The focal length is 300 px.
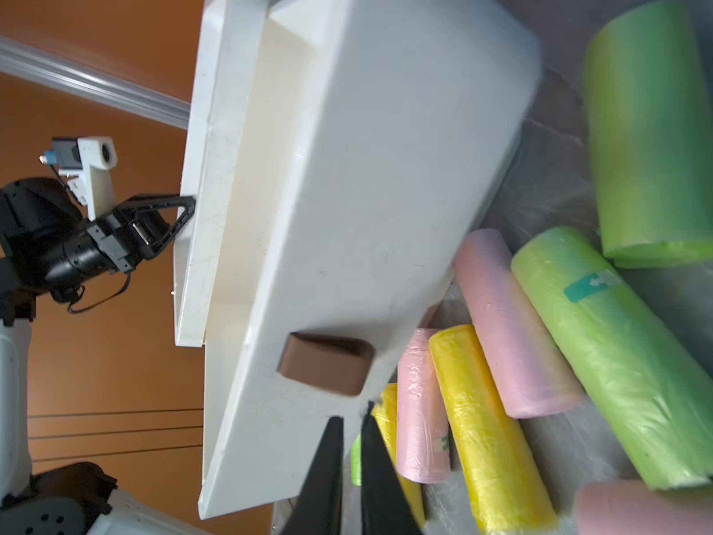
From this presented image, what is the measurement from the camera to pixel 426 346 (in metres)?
0.295

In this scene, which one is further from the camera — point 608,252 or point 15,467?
point 15,467

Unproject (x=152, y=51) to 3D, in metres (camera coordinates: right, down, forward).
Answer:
(-0.395, -0.389, 0.563)

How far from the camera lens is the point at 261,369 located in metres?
0.112

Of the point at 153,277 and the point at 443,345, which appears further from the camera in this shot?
the point at 153,277

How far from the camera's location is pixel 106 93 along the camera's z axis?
0.641 metres

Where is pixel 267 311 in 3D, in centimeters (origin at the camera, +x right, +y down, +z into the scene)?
(-3.0, 1.4, 10.0)

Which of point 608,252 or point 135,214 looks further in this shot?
point 135,214

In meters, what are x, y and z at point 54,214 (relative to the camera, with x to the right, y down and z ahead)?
(-0.374, -0.061, 0.361)

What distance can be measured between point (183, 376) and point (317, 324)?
73.2 centimetres

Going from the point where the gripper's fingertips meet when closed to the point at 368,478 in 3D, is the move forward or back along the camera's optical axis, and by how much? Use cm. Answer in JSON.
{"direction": "back", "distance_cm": 2.6}

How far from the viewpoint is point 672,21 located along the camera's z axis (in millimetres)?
159

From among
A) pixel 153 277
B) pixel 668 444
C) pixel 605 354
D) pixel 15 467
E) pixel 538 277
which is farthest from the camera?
pixel 153 277

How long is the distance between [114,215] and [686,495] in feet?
1.624

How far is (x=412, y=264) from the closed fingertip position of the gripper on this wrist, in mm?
55

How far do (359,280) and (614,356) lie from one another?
145 millimetres

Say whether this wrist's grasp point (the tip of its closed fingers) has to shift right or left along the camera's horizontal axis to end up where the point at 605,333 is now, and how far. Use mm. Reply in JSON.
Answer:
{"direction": "right", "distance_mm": 132}

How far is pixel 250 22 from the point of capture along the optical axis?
20.5 cm

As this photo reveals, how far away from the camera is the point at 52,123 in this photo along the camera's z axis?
0.605m

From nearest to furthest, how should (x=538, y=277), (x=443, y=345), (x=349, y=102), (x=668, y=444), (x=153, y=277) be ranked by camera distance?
1. (x=349, y=102)
2. (x=668, y=444)
3. (x=538, y=277)
4. (x=443, y=345)
5. (x=153, y=277)

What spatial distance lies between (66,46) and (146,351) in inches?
23.42

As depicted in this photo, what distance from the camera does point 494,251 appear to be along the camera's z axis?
240 millimetres

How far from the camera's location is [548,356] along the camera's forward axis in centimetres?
19.6

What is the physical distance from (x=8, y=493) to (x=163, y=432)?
1.279 feet

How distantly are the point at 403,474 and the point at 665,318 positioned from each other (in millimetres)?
230

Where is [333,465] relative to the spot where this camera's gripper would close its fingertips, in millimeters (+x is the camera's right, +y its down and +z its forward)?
(-4, -4, -23)

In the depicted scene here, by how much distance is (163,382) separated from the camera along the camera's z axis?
672 millimetres
